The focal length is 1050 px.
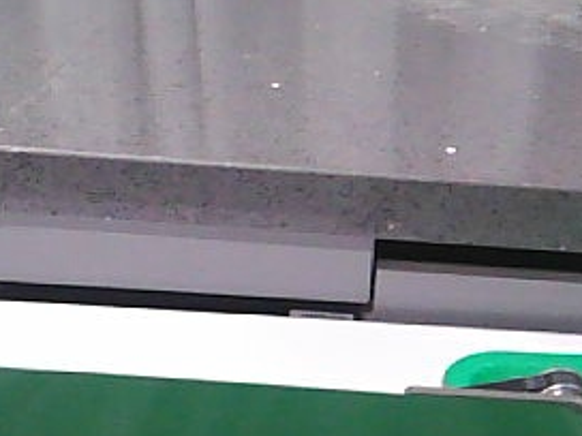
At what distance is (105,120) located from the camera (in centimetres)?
64.0

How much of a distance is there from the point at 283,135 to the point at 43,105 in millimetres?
151

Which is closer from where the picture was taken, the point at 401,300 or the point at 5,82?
the point at 401,300

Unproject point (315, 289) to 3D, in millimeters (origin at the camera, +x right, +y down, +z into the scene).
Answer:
(14, 42, 615)

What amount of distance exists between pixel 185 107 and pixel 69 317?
0.152m

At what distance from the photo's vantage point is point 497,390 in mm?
441

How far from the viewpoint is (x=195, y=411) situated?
0.407m

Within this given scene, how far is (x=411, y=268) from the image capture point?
24.02 inches

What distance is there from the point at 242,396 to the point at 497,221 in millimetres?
222

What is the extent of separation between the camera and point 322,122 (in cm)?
65.7

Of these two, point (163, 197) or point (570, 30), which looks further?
point (570, 30)

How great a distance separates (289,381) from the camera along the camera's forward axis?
55.3cm

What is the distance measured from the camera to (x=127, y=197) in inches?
23.26

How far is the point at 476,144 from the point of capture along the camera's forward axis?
632 millimetres

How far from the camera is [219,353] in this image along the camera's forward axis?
0.579m

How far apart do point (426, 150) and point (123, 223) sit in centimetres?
18.1

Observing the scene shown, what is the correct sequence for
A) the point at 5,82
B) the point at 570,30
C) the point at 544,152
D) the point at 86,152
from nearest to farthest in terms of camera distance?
1. the point at 86,152
2. the point at 544,152
3. the point at 5,82
4. the point at 570,30

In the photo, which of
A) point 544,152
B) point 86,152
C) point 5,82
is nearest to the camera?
point 86,152

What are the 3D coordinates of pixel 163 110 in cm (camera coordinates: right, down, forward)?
(-7.9, -6.7, 66.4)

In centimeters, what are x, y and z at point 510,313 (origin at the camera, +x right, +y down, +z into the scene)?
(13.0, 5.6, 61.7)

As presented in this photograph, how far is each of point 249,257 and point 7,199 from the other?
0.451ft

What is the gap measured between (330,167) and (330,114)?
0.099 metres
